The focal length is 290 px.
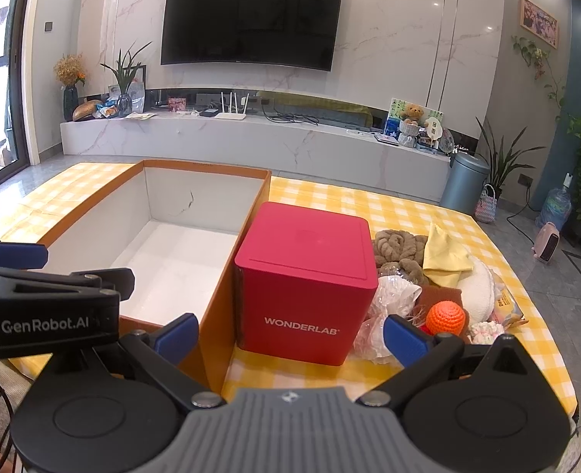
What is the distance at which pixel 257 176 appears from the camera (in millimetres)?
397

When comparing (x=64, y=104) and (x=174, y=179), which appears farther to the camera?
(x=64, y=104)

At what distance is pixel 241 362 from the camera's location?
0.267m

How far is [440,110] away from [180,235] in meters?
1.892

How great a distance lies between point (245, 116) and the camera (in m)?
1.730

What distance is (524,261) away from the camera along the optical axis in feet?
4.115

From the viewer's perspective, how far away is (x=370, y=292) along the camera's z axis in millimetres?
212

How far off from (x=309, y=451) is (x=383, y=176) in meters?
1.811

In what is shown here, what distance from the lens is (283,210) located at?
0.296 m

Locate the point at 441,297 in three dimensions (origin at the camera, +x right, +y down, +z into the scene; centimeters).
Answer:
(17.6, 6.9, 29.6)

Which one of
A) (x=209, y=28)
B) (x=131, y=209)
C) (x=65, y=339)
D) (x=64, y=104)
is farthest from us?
(x=64, y=104)

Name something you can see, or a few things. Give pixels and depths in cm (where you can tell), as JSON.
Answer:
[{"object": "pink heater", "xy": [548, 242]}, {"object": "orange crochet ball", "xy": [446, 317], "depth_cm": 23.8}, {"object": "yellow cloth", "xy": [446, 253], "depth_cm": 36.0}, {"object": "grey bin", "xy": [463, 182], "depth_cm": 144.5}, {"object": "red WONDERLAB box", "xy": [307, 280], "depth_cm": 21.3}, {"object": "brown braided plush", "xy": [396, 250], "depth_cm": 37.9}]

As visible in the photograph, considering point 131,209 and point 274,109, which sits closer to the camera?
point 131,209

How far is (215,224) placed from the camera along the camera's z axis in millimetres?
445

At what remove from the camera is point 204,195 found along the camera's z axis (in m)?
0.421

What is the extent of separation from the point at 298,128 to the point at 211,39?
85.6 cm

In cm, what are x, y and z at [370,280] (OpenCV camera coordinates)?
(6.3, 3.4, 22.0)

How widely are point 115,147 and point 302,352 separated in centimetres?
219.5
